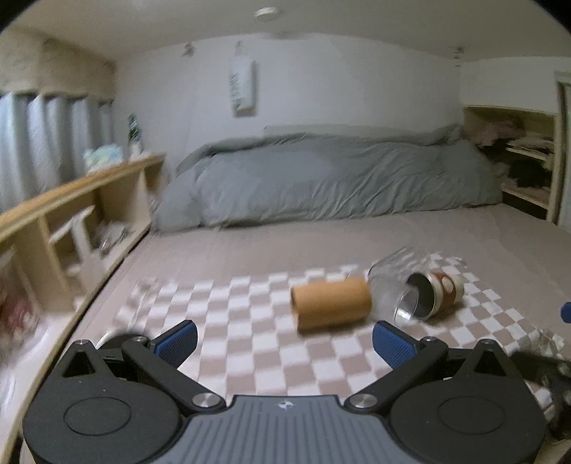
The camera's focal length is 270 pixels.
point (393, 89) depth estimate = 130.1 centimetres
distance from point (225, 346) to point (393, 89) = 167.2 centimetres
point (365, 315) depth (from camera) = 41.8 centimetres
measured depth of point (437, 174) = 122.5 centimetres
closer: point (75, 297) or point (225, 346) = Point (225, 346)
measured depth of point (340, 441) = 4.5 centimetres
